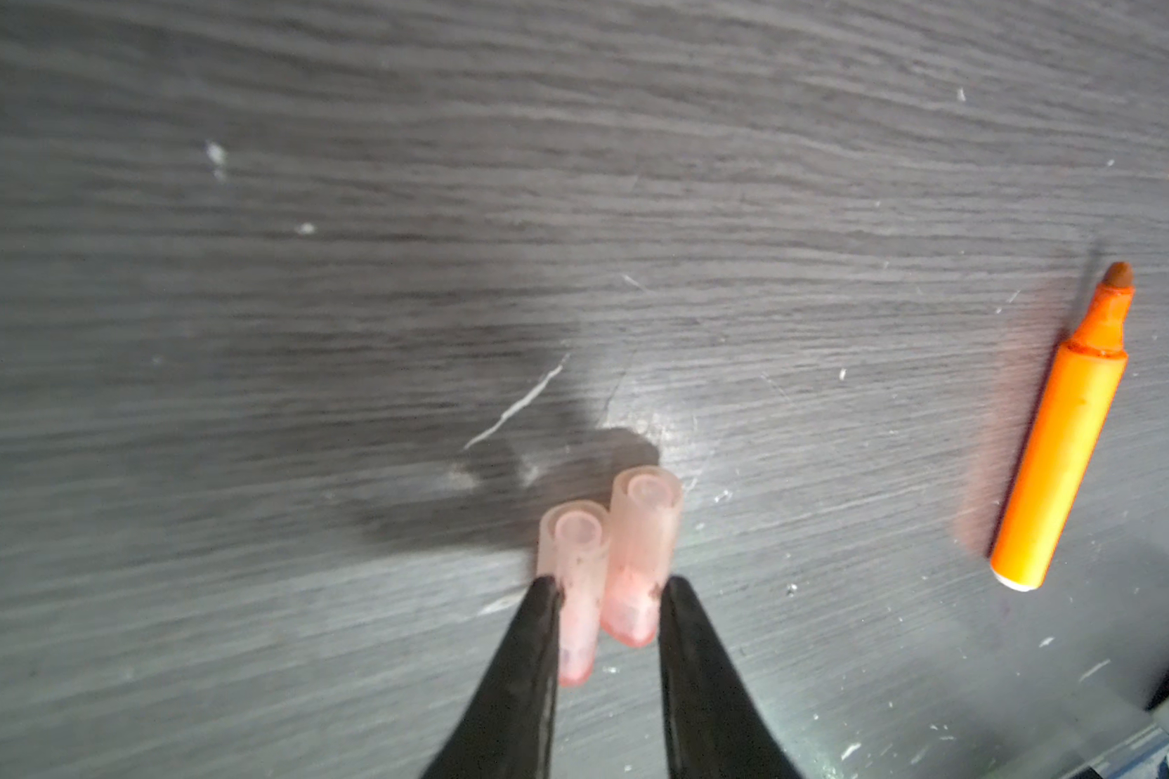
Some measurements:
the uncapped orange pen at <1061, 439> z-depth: 6.1 in.
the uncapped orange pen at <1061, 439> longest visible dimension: 4.6 in.
